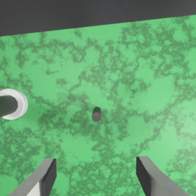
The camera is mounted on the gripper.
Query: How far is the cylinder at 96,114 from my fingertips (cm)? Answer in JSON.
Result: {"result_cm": 21.0}
